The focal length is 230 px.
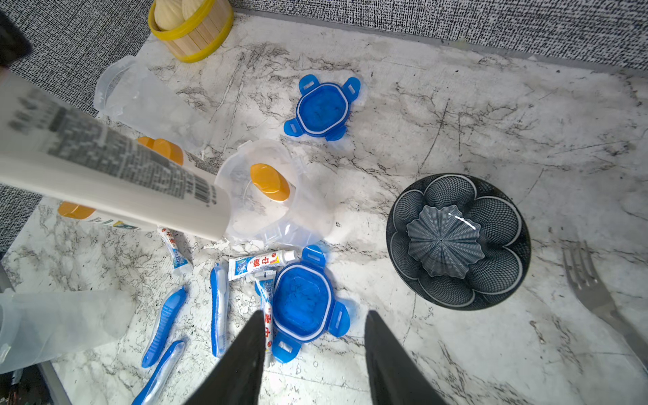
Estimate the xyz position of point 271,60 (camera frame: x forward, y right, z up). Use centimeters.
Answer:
(42.3, -8.2, 23.6)

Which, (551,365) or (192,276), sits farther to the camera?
(192,276)

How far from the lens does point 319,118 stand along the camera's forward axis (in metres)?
0.353

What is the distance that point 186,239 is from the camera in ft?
1.220

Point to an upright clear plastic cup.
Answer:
[230,163]

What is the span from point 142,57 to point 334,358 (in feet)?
2.409

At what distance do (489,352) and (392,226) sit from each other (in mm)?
148

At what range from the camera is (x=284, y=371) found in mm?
273

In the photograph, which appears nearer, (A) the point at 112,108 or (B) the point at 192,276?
(A) the point at 112,108

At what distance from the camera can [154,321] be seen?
1.134ft

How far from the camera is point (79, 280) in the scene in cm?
41.7

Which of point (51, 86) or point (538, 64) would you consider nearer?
point (538, 64)

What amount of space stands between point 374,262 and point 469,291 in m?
0.098

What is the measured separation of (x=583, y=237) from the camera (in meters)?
0.227

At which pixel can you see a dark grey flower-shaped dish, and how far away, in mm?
(456,242), 244 mm

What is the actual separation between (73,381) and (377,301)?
19.40 inches

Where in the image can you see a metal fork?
(589, 280)

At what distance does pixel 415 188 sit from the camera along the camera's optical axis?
23.4 cm

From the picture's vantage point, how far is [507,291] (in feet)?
0.608

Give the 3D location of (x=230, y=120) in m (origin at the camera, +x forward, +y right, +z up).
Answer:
(0.415, -0.157, 0.129)

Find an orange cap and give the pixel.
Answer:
(167, 150)
